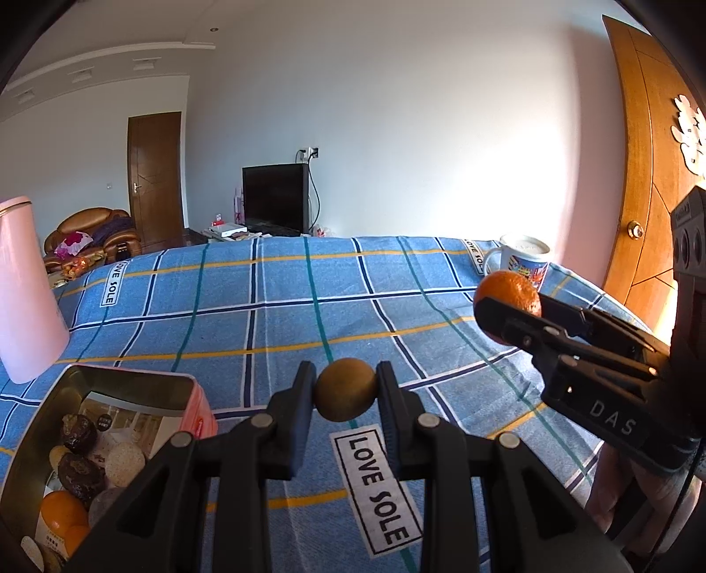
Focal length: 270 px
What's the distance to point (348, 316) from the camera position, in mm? Roughly 320 mm
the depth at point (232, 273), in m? Roughly 0.34 m
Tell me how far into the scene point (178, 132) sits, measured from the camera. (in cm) Roughly 290 cm
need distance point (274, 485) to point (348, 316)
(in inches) Roughly 8 in
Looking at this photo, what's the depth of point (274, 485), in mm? Roughly 135 mm
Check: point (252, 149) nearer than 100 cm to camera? Nope
